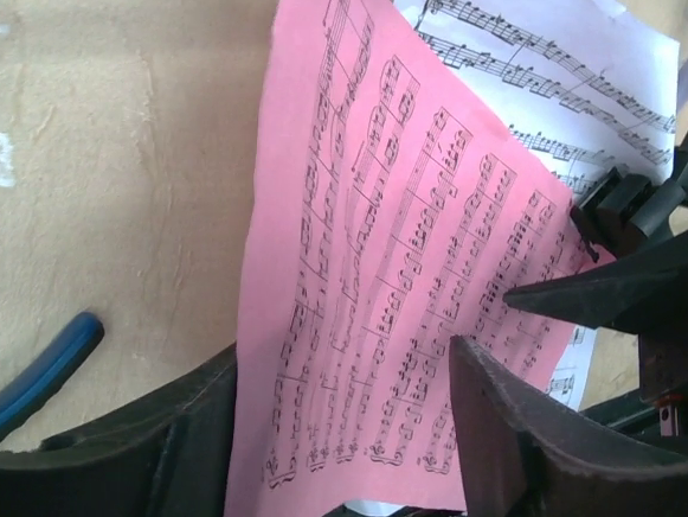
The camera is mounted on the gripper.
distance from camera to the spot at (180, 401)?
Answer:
93 mm.
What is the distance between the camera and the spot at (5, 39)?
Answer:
Close to 173 mm.
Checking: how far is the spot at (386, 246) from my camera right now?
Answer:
Looks like 248 mm.
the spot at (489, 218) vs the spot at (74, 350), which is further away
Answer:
It's the spot at (489, 218).
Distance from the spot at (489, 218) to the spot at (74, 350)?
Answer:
Around 208 mm, point to point.
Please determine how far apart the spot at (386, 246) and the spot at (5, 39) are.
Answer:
163 mm
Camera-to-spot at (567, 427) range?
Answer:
Roughly 77 mm.
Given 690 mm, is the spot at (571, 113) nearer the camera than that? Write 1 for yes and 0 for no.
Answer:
1
